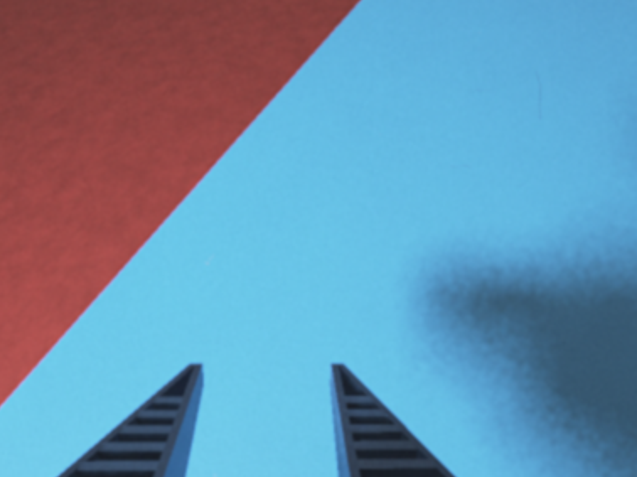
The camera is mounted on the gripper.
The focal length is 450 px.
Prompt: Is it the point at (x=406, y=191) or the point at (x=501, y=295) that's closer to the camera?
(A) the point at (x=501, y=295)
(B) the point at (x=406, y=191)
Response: A

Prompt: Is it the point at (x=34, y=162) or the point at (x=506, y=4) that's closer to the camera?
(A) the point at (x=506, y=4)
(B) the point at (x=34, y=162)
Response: A

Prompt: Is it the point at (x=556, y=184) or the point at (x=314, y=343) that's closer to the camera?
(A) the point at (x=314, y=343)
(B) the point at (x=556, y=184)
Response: A

